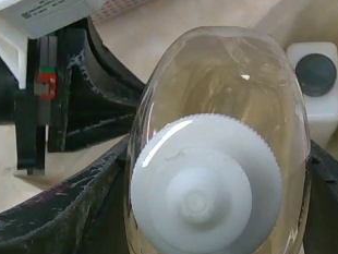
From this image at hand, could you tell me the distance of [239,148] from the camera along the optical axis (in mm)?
98

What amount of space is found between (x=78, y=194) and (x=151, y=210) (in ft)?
0.053

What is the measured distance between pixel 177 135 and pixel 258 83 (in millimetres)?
42

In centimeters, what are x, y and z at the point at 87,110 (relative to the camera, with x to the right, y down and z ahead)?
(-4.8, -1.0, 26.8)

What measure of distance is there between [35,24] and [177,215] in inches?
4.96

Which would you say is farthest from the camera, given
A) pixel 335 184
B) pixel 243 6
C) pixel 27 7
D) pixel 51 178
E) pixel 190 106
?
pixel 243 6

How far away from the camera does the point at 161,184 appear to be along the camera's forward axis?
0.098m

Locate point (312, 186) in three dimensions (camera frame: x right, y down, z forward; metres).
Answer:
(0.038, 0.016, 0.113)

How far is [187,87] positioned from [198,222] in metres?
0.051

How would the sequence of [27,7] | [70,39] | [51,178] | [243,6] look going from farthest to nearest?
1. [243,6]
2. [51,178]
3. [70,39]
4. [27,7]

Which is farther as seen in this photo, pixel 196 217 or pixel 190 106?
pixel 190 106

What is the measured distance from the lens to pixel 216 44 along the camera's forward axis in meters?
0.140

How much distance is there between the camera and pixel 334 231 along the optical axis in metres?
0.090

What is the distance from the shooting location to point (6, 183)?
1.891 ft

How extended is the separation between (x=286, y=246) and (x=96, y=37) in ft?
0.563

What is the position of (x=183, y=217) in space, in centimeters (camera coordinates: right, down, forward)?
(0.4, 2.0, 9.6)

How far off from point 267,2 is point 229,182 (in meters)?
0.518

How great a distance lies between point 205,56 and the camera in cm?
13.7

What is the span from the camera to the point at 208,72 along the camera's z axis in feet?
0.439

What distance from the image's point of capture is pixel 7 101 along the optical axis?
23.5cm

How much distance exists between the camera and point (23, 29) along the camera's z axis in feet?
0.626

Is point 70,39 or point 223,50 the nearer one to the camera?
point 223,50

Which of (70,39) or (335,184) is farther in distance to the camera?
(70,39)
